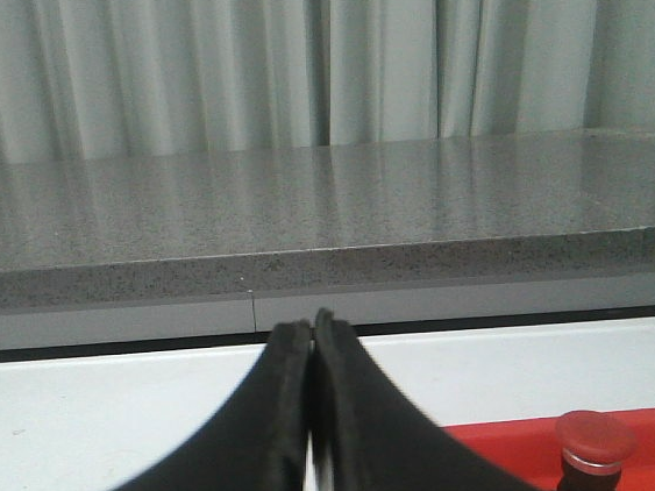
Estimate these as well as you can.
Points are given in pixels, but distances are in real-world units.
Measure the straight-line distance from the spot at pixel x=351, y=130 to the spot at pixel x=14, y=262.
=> 61.9 cm
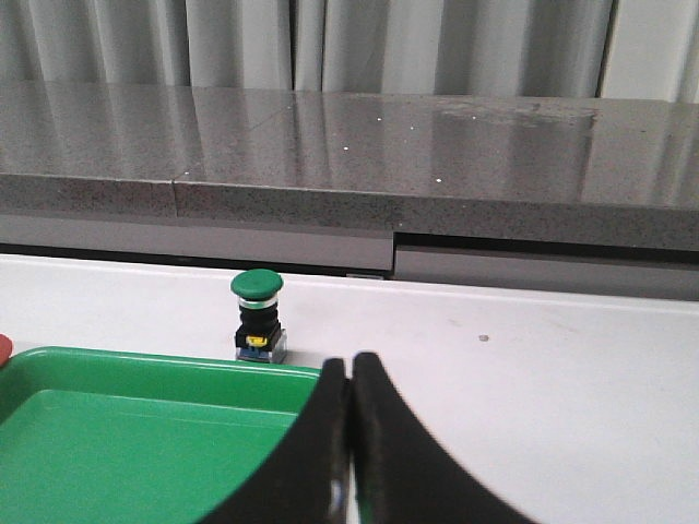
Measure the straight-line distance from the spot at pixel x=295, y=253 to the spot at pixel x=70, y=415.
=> 26.4 cm
